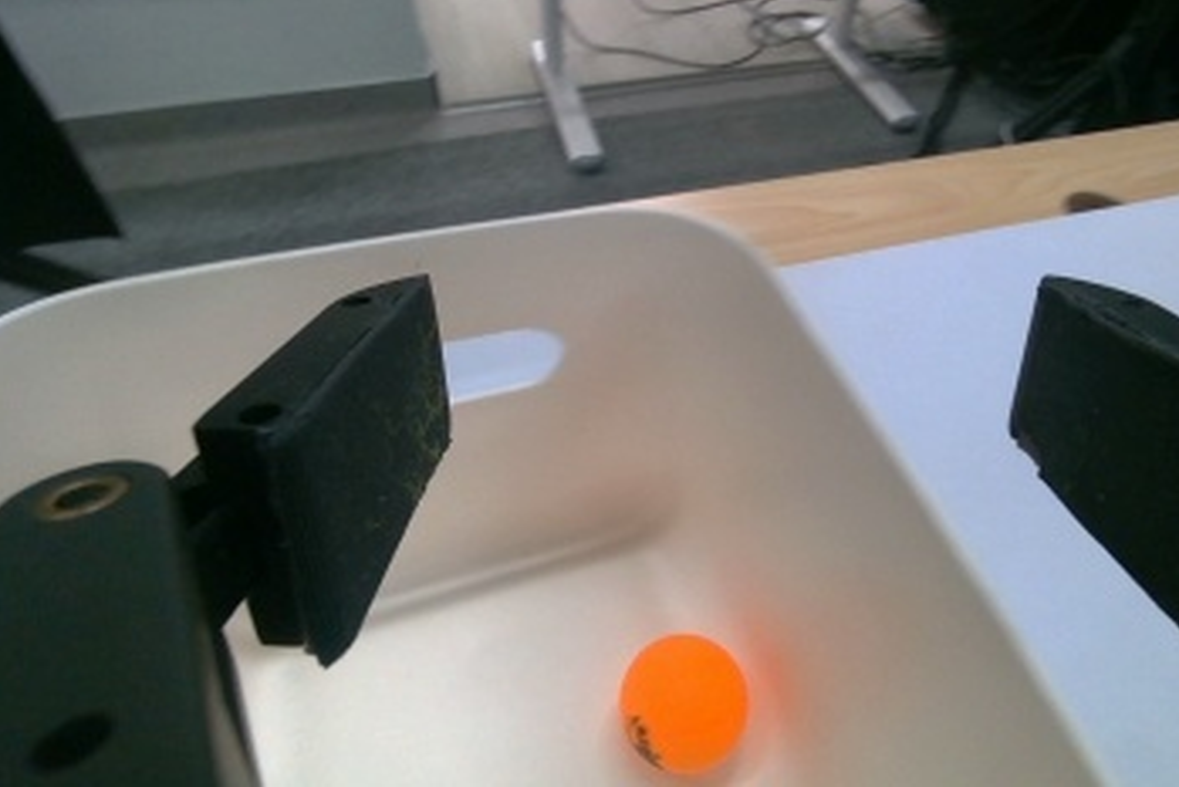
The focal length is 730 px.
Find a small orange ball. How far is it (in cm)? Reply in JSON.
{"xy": [684, 683], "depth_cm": 22.9}
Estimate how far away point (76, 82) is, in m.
1.443
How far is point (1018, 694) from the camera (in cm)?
12.3
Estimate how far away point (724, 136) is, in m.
1.704
